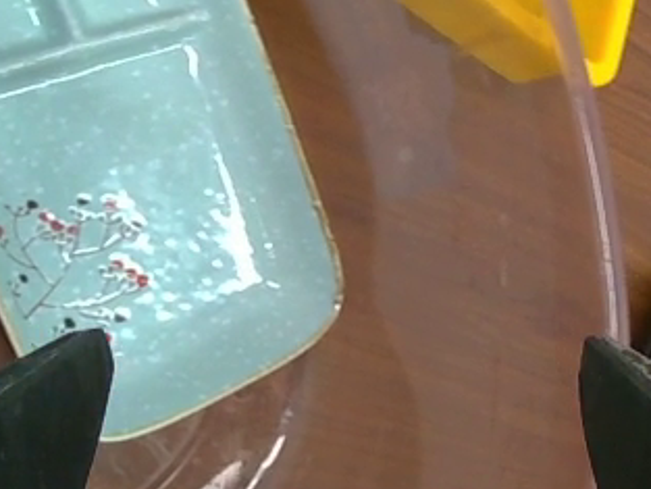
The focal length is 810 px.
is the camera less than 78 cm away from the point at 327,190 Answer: Yes.
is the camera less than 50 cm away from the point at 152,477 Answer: Yes.
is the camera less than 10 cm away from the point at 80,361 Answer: No.
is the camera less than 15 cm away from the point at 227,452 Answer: No.
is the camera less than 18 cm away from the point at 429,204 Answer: No.
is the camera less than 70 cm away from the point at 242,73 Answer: Yes.
